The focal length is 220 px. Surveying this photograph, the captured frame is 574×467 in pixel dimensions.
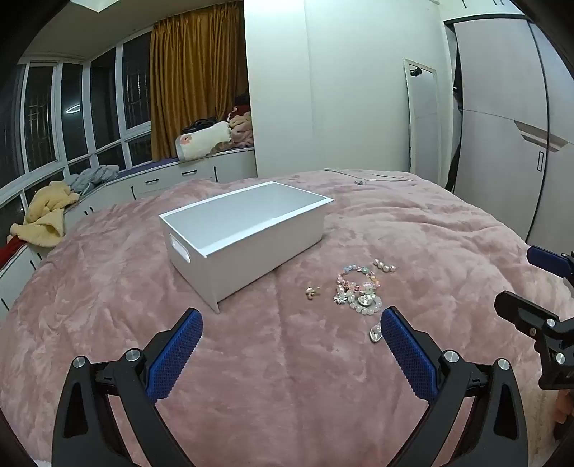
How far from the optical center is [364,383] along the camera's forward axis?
0.218 metres

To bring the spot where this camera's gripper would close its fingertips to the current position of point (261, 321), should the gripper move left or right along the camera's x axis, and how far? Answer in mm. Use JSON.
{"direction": "left", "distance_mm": 39}

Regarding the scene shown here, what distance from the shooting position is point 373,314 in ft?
1.011

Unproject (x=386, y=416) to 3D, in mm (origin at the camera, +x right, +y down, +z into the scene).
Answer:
(110, 189, 175)

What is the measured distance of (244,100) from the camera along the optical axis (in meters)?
1.670

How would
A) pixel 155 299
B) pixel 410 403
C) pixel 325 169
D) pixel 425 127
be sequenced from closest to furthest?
pixel 410 403 < pixel 155 299 < pixel 325 169 < pixel 425 127

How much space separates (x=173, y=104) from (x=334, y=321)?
2293 millimetres

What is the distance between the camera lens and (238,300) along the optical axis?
33.0 centimetres

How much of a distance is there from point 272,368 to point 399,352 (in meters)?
0.193

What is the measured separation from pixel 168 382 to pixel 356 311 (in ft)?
0.962

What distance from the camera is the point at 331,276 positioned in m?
0.375

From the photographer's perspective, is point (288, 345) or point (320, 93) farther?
point (320, 93)

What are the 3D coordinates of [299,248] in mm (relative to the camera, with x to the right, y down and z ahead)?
(20, 1, 427)

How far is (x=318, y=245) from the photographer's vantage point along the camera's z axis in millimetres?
463

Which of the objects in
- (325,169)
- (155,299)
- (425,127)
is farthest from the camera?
(425,127)

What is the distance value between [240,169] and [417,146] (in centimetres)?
147.0

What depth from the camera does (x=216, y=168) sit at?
5.253 feet

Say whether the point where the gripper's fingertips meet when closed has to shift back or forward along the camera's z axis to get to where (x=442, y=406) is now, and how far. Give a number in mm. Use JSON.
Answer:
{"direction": "back", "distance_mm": 91}

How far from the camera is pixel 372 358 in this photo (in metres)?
0.246

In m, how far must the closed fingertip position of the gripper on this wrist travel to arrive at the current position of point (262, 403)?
0.154

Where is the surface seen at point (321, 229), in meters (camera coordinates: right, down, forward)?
(0.069, -0.040, 0.466)

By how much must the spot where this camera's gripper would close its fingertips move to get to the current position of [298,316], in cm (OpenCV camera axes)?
(1.4, 6.4, 17.7)

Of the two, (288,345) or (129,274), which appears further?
(129,274)

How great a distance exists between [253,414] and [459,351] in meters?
0.290

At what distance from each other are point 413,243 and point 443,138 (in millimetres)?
1797

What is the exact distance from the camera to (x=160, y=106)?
1.570 m

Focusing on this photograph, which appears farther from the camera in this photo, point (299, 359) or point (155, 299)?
point (155, 299)
